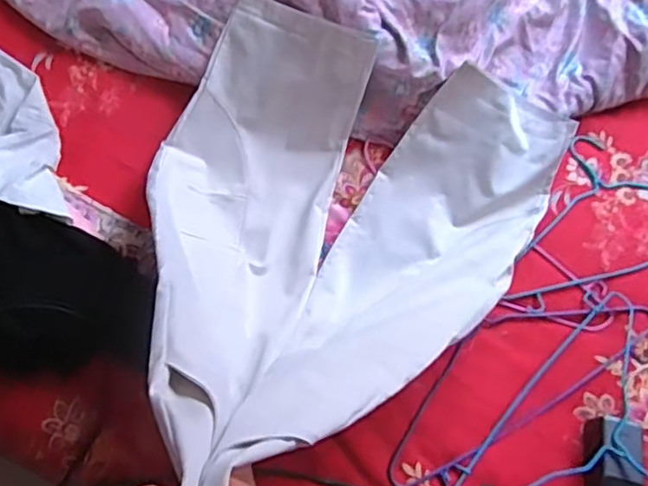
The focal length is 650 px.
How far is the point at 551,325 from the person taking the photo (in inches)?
36.94

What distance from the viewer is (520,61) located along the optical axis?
3.334 ft

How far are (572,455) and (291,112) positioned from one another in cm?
59.2

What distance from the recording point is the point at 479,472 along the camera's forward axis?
33.60 inches

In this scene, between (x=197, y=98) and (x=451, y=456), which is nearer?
(x=451, y=456)

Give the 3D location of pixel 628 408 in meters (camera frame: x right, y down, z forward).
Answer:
(0.396, 0.213, 0.904)

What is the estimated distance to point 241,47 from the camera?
0.943 m

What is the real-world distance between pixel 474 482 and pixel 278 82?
60.2 centimetres

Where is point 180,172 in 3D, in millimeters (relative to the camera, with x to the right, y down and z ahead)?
(-211, -105, 927)

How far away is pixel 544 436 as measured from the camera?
878 millimetres

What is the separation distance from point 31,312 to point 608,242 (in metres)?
0.821

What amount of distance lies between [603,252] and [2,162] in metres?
0.850

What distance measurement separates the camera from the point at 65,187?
0.873 m

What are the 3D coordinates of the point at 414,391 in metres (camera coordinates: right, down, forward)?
(0.115, 0.191, 0.878)

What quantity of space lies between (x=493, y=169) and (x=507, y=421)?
13.66 inches

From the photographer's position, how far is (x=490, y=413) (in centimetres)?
88.0

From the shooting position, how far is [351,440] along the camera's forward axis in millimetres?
842

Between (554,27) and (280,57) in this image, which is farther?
(554,27)

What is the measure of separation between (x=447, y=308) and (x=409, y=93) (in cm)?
34.8

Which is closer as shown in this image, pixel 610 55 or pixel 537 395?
pixel 537 395

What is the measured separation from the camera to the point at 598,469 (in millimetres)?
842
